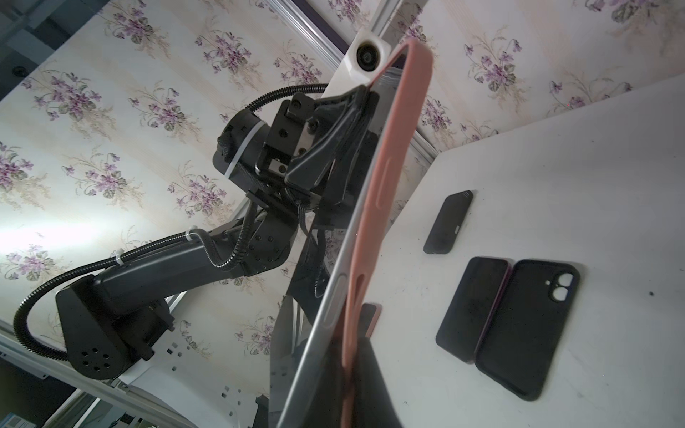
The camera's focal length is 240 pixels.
- In this picture, how far from the camera is the spot at pixel <448, 222>?
(A) 258 millimeters
(B) 2137 millimeters
(C) 522 millimeters
(D) 1057 millimeters
- C
- I want to know how far the spot at pixel <328, 24> is from the camera.
(A) 1314 millimeters
(B) 242 millimeters
(C) 747 millimeters
(D) 425 millimeters
- C
- Is distance camera to the spot at pixel <121, 123> smaller than 430 millimeters?
(A) Yes
(B) No
- B
- Estimate the distance between the camera and the spot at pixel <185, 41>.
(A) 654 millimeters
(B) 1078 millimeters
(C) 241 millimeters
(D) 397 millimeters
- A
- Depth of the spot at pixel <287, 158> from the viewer?
(A) 803 millimeters
(B) 394 millimeters
(C) 194 millimeters
- C
